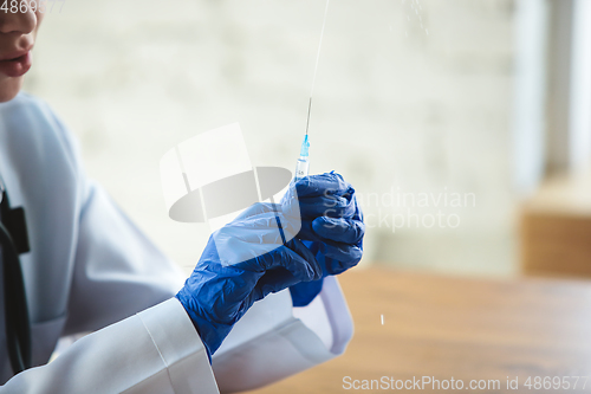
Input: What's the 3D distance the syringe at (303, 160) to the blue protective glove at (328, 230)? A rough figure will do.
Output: 9 cm
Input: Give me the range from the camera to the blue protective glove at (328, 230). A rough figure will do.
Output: 86 cm
